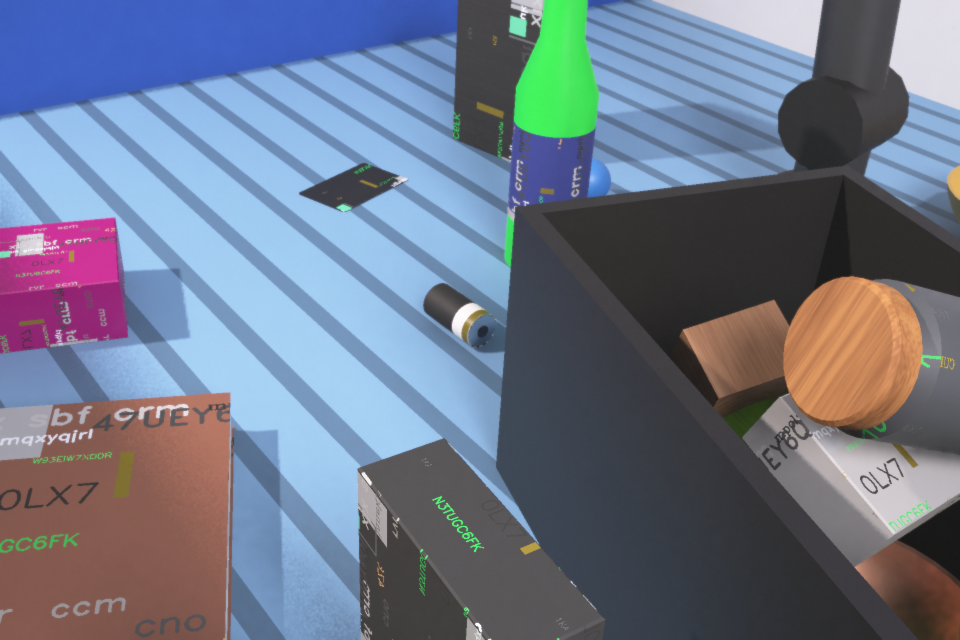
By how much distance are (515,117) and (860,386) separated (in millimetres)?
423

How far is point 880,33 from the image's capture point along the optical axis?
0.776m

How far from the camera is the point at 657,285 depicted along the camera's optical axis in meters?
0.563

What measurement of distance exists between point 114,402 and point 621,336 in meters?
0.323

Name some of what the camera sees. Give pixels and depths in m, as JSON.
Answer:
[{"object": "battery", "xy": [459, 315], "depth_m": 0.704}, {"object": "jar", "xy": [878, 362], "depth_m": 0.375}]

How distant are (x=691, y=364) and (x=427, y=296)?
283mm

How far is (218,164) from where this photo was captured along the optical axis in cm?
93.8

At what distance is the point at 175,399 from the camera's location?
1.982 feet

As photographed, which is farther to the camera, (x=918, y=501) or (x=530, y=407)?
(x=530, y=407)

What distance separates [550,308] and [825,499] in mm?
149

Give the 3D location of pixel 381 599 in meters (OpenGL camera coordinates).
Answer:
(-0.036, -0.101, -0.374)

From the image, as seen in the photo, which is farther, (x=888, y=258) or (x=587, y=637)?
(x=888, y=258)

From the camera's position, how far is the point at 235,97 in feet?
3.533

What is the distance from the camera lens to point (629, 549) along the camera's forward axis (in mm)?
449

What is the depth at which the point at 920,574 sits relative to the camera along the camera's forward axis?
506 millimetres

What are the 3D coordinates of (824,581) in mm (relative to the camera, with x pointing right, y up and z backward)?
(105, -80, -318)

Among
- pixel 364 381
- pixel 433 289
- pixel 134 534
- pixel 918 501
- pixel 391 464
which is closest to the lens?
pixel 391 464

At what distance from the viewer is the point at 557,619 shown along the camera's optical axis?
1.009ft
